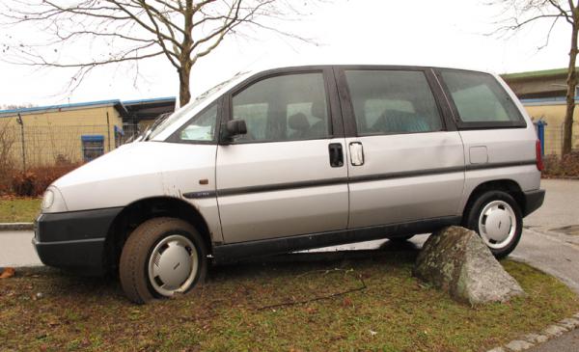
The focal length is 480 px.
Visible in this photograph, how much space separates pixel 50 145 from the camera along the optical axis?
13141mm

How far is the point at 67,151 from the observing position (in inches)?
501

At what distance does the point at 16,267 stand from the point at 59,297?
931 mm

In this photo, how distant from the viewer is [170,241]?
3.74 m

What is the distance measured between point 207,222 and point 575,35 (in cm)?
1872

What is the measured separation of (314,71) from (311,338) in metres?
2.33

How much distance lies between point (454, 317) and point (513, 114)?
255 cm

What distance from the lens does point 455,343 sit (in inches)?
120

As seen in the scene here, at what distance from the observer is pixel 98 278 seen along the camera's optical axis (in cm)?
443

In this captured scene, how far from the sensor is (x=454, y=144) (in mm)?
4547

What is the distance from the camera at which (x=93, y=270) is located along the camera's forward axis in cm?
361

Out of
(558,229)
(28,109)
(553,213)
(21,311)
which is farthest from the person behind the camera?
(28,109)

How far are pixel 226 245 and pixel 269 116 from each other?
1142 millimetres

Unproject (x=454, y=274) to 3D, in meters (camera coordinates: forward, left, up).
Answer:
(3.89, -1.34, -0.80)

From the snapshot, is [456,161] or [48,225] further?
[456,161]

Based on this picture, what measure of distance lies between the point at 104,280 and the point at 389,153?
2835 mm

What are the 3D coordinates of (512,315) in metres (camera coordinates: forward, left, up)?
(3.47, -1.63, -1.02)

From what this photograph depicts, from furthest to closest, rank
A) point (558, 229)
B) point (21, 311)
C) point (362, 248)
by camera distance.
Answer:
1. point (558, 229)
2. point (362, 248)
3. point (21, 311)

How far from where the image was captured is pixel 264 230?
155 inches

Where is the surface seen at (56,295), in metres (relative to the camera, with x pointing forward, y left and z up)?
(3.98, 1.95, -1.00)

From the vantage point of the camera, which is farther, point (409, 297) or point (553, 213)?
point (553, 213)

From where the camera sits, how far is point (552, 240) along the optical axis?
20.3ft

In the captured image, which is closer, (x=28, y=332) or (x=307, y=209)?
(x=28, y=332)
